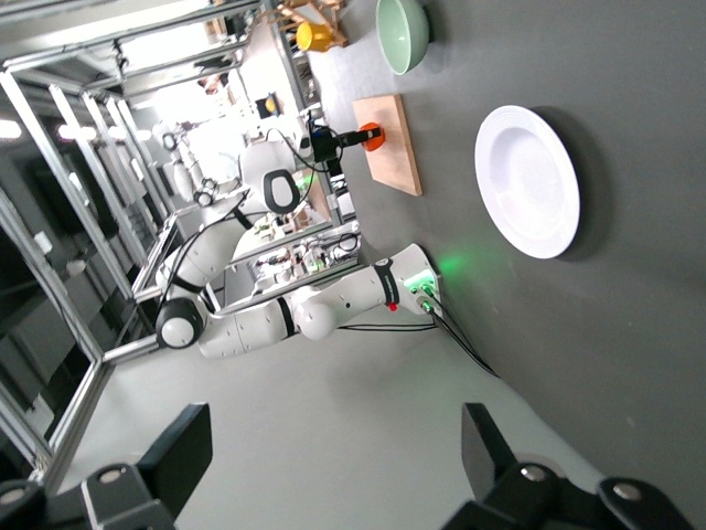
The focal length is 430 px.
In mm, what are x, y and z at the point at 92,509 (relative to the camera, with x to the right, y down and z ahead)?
(-60, 55, 95)

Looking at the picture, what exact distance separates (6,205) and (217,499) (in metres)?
1.227

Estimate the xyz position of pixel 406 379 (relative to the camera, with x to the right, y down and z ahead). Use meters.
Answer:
(0.128, 0.289, 1.092)

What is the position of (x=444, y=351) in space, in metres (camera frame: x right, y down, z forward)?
(0.235, 0.230, 1.149)

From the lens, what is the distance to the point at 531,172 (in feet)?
1.988

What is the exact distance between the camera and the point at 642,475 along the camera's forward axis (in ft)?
2.077

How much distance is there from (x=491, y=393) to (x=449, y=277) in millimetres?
288

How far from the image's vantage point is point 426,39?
718 mm

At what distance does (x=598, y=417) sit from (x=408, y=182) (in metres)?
0.634

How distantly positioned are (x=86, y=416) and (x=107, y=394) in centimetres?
10.9

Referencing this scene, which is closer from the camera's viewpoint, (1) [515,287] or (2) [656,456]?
(2) [656,456]

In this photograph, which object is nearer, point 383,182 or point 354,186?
point 383,182

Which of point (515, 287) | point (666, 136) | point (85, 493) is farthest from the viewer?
point (515, 287)

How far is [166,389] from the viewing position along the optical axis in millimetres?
1387

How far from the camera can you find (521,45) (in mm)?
542

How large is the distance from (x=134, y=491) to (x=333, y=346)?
1237 millimetres

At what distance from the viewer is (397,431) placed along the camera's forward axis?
949 millimetres

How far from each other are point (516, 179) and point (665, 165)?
0.759ft

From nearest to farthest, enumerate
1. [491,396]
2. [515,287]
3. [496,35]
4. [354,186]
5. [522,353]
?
[496,35]
[515,287]
[522,353]
[491,396]
[354,186]

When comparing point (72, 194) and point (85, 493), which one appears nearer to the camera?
point (85, 493)

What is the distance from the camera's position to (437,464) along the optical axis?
843 millimetres

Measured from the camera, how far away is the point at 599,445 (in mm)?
711

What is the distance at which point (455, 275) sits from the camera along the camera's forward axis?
3.377ft
